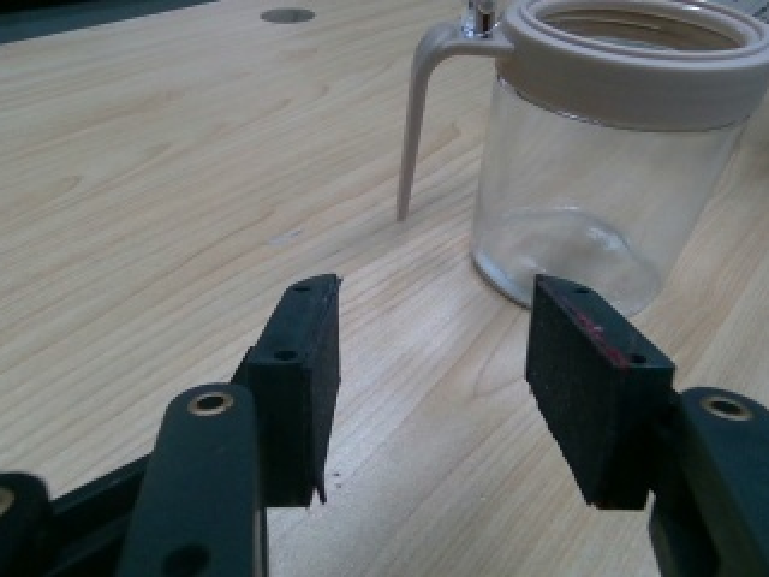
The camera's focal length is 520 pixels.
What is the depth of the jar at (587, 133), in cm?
16.5
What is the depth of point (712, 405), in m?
0.068
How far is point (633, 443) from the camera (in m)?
0.073
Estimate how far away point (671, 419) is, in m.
0.071
